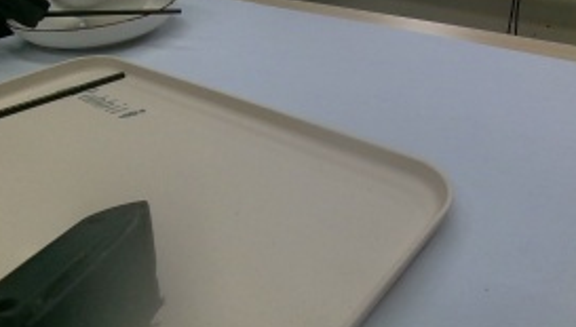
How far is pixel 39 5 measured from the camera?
47.6 cm

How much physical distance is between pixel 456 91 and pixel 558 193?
13.7 cm

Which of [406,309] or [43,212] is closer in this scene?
[406,309]

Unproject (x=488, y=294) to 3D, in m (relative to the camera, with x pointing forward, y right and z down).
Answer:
(0.189, 0.087, 0.057)

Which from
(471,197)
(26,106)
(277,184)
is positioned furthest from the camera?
(26,106)

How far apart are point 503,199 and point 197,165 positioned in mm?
182

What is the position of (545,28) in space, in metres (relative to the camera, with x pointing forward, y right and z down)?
(1.516, 0.884, -0.465)

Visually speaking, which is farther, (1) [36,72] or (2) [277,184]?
(1) [36,72]

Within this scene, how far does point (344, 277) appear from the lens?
0.20 metres

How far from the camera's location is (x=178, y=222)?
0.813ft

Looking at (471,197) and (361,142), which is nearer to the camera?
(471,197)

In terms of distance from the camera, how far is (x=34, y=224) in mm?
259

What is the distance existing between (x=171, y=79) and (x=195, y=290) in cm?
22.8

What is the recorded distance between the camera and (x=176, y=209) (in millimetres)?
257

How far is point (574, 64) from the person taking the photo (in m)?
0.39

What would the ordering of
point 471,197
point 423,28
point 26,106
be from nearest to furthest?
point 471,197, point 26,106, point 423,28

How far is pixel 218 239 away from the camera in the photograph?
23.4 centimetres

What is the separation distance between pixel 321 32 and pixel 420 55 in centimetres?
12.0

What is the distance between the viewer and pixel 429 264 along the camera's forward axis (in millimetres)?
208

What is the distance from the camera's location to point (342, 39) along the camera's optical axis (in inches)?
18.65

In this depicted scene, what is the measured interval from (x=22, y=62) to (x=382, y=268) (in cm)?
44.1

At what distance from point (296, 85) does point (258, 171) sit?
0.430ft

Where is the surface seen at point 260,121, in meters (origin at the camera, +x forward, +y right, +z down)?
(0.329, -0.018, -0.029)
